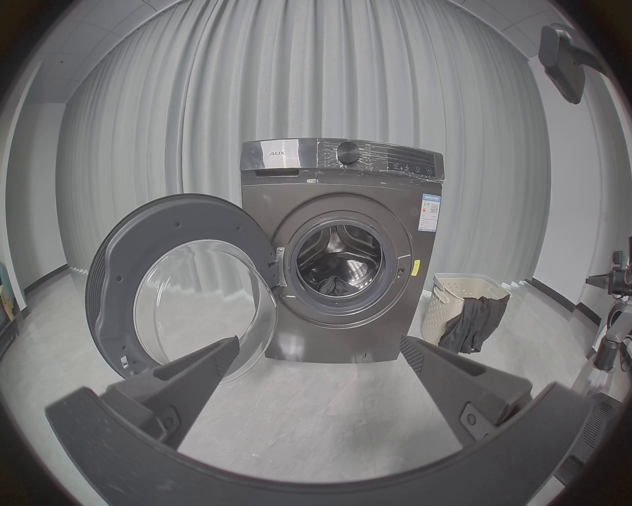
farther from camera: the drum at pixel x=339, y=260 or point x=211, y=246? Use a full sentence.
Looking at the drum at pixel x=339, y=260 and point x=211, y=246, the one further back is the drum at pixel x=339, y=260.
Is it point x=163, y=272 or point x=437, y=114 that's farther from the camera? Use a full sentence.
Depth comparison of point x=163, y=272 and point x=437, y=114: the farther is point x=437, y=114.
Need depth of point x=433, y=172 from the camera. Tell me briefly.
Point x=433, y=172 appears at a camera distance of 403 millimetres.
Compared with point x=169, y=284, is point x=271, y=267 closer to the camera?
no
How far into the scene is point x=287, y=173, counting from the camera? Tell me briefly.
Looking through the camera, point x=287, y=173 is about 432 millimetres away.
